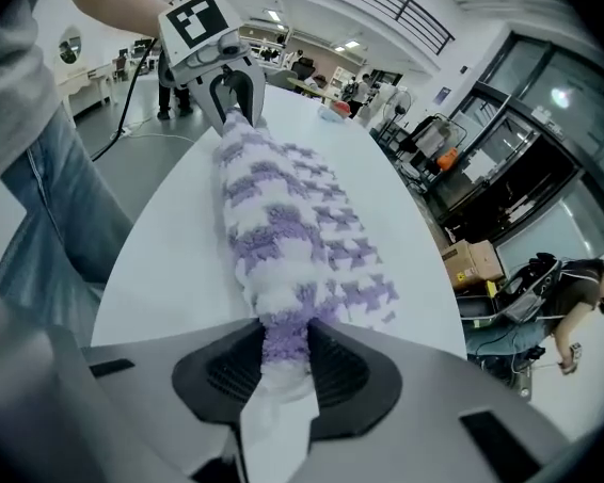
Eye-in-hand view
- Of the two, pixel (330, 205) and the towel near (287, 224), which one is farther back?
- Pixel (330, 205)
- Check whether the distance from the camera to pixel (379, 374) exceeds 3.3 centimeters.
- Yep
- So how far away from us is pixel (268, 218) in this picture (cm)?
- Roughly 11.8 centimeters
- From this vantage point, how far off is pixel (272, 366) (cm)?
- Roughly 9.3 centimeters
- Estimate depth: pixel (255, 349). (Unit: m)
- Roughly 0.084 meters
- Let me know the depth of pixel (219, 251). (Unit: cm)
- Roughly 14.8 centimeters
